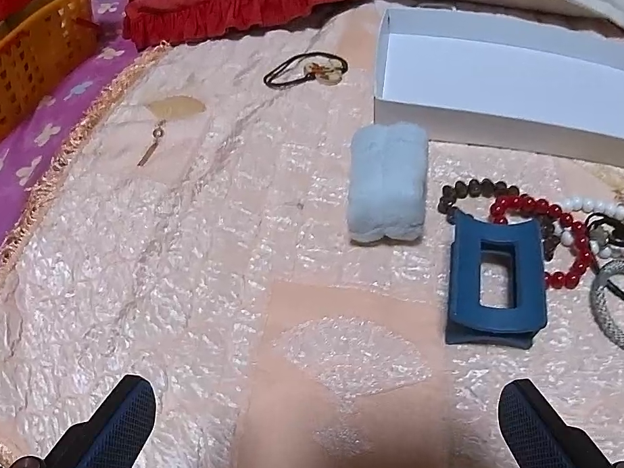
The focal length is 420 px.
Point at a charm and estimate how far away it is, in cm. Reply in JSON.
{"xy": [328, 71], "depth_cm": 35.3}
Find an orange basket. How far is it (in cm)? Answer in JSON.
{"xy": [7, 65], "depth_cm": 34.6}
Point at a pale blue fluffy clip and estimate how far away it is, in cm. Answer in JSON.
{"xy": [389, 184], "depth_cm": 22.1}
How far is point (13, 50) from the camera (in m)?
0.35
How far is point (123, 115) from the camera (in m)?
0.36
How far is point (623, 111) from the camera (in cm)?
31.3
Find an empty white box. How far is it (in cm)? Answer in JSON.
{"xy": [528, 82], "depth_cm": 34.0}
